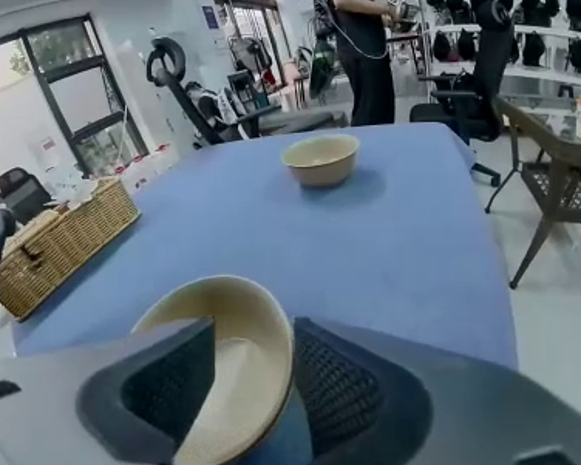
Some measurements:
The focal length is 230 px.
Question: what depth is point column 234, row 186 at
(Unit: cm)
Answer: 42.2

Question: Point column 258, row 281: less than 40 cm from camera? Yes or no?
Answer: yes

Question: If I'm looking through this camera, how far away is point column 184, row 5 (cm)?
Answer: 260.9

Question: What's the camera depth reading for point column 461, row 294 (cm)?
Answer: 17.9

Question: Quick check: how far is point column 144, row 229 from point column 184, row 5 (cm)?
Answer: 464.8

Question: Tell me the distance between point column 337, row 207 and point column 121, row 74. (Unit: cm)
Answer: 359.0

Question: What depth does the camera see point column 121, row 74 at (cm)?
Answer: 218.6

